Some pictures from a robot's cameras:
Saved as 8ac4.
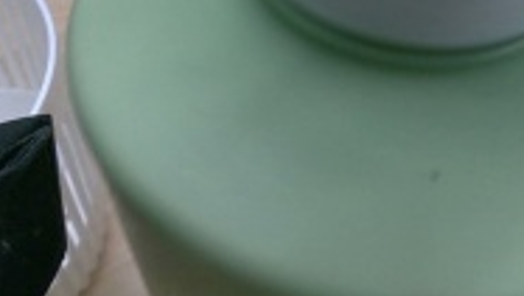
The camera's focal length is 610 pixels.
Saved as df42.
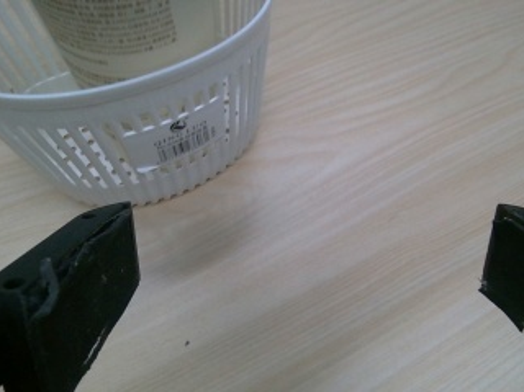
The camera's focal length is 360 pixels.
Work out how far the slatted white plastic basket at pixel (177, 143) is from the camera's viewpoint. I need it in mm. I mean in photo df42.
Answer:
Depth: 180mm.
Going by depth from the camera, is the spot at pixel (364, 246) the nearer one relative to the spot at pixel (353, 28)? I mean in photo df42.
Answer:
Yep.
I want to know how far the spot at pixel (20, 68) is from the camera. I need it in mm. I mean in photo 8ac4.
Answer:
249mm, roughly.
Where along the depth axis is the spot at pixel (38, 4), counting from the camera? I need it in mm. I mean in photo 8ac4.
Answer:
Roughly 186mm from the viewpoint.
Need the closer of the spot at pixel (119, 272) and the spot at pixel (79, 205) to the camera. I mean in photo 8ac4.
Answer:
The spot at pixel (79, 205) is nearer.
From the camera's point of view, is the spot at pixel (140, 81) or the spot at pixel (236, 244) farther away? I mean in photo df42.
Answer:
The farther one is the spot at pixel (236, 244).
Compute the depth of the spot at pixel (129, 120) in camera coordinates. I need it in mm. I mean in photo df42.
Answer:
Its depth is about 152mm.
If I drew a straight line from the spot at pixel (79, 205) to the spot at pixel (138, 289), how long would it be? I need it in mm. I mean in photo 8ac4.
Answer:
The distance is about 50mm.
